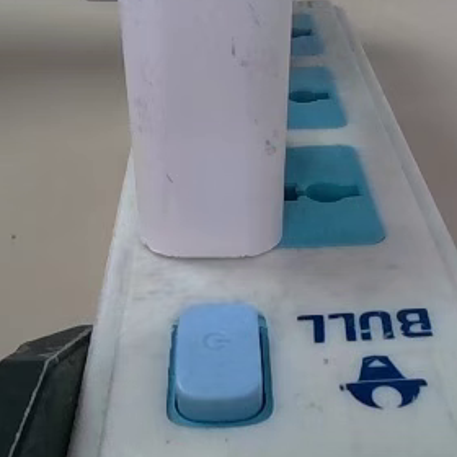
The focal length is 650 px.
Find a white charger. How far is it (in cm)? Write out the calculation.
Pixel: (211, 84)
Opposite edges: (126, 77), (288, 77)
Size in the image = 288 - 126 = 162 px
True size ≈ 2.0 cm
Distance from the camera = focal length · true size / size in the image = 650 · 2.0 / 162 = 8.0 cm
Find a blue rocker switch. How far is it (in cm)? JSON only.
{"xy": [217, 364], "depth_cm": 7.5}
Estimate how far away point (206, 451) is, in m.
0.070
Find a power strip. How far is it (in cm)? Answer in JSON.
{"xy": [296, 389], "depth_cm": 7.6}
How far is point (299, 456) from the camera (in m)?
0.070
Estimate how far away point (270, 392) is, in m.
0.076
